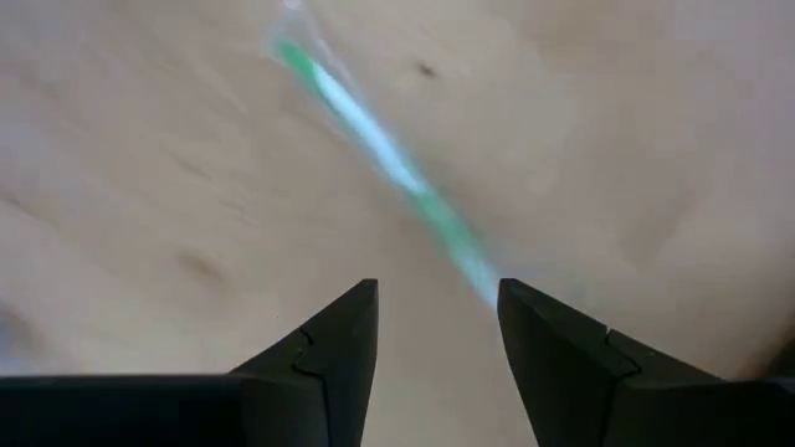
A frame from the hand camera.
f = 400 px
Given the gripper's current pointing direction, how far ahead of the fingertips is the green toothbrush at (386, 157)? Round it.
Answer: Close to 8 centimetres.
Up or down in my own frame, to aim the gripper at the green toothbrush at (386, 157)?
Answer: Go up.
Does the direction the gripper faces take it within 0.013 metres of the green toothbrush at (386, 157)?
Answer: Nope
